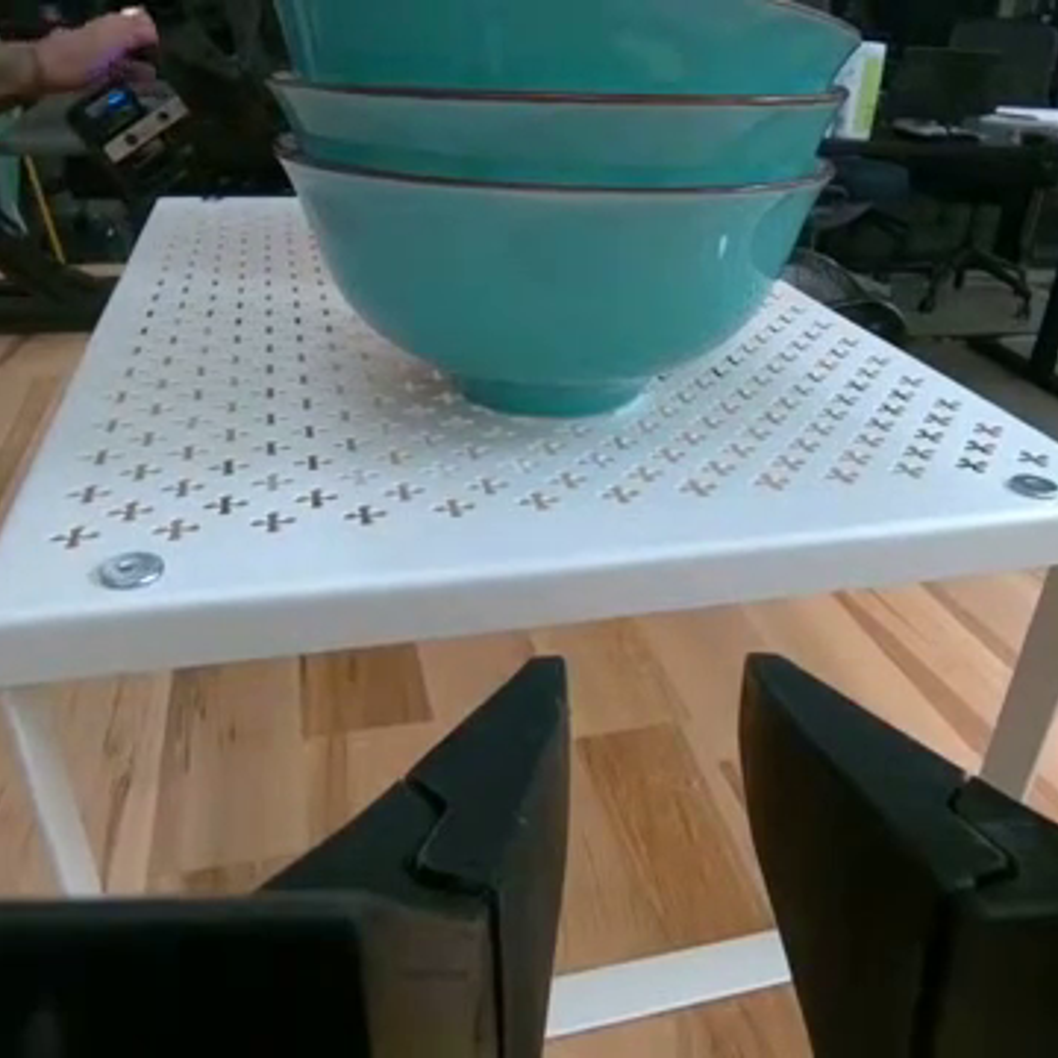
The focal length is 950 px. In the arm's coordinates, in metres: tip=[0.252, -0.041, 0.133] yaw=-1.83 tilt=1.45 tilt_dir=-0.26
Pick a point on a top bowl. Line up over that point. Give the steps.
Top bowl: pixel (492, 45)
Going straight down, the gripper lands: below the image
Error right in the image ≈ -0.025 m
Error up in the image ≈ 0.084 m
Image right, in the arm's axes = (cos(yaw), sin(yaw)) = (cos(-1.83), sin(-1.83)) = (-0.256, -0.967)
Image up, in the arm's axes = (-sin(yaw), cos(yaw)) = (0.967, -0.256)
Move = error right · image right + error up · image up = -0.025 · (-0.256, -0.967) + 0.084 · (0.967, -0.256) = (0.088, 0.003) m
New position = tip + move = (0.252, -0.041) + (0.088, 0.003) = (0.340, -0.038) m
Length of the move = √(0.088² + 0.003²) = 0.088 m
Lined up before the move (within 0.02 m)? 0.088 ≥ 0.02, so no
